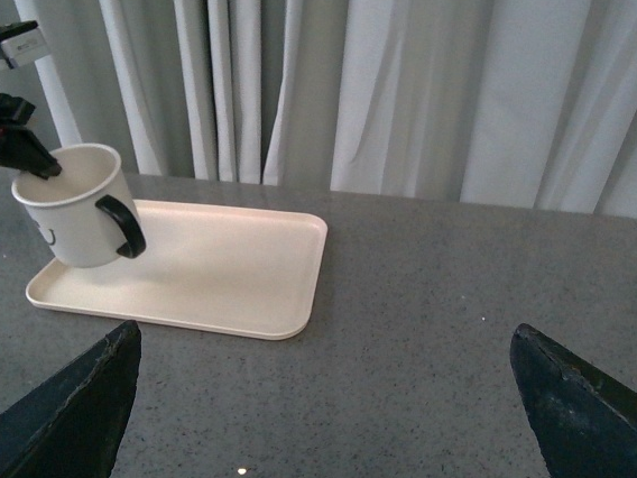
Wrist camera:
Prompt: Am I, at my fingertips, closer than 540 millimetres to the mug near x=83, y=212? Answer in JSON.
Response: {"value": true}

